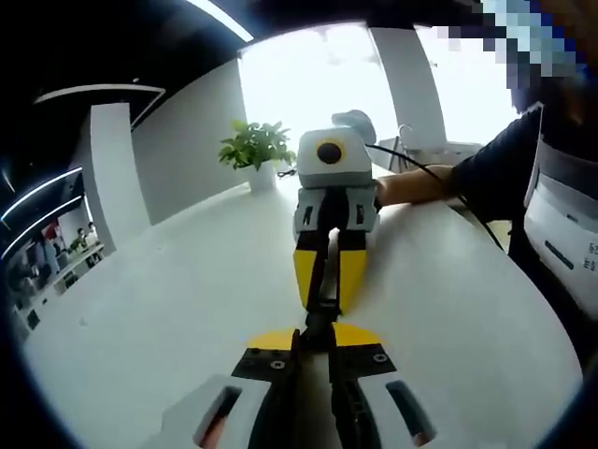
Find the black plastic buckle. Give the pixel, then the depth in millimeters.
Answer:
(320, 316), 130 millimeters

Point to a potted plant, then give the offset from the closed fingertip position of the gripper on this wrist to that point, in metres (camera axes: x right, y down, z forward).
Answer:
(257, 145), offset (-0.220, -0.451, 0.674)

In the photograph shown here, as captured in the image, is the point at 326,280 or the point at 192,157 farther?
the point at 192,157

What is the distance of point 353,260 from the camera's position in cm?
15.7

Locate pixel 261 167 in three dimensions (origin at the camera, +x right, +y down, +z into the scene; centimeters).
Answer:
(-20.9, -30.7, 84.6)

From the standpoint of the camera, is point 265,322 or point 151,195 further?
point 151,195

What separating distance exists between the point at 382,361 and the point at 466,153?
273.8 cm

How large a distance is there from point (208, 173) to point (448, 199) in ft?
9.06

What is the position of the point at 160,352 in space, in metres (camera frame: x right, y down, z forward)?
(-0.129, 0.102, 0.115)

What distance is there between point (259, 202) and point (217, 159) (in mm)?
2195

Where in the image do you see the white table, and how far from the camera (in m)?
(168, 309), 0.172 m

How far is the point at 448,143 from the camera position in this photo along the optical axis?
5.677ft

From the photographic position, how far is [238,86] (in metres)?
1.90

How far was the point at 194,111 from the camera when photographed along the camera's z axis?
2.05 m

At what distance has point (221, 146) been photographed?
7.345ft

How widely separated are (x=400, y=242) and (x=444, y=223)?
9.5 centimetres

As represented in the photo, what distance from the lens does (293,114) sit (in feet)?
6.63

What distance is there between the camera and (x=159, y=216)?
8.898 feet

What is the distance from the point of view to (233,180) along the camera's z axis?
7.894 feet

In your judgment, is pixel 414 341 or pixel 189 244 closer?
pixel 414 341
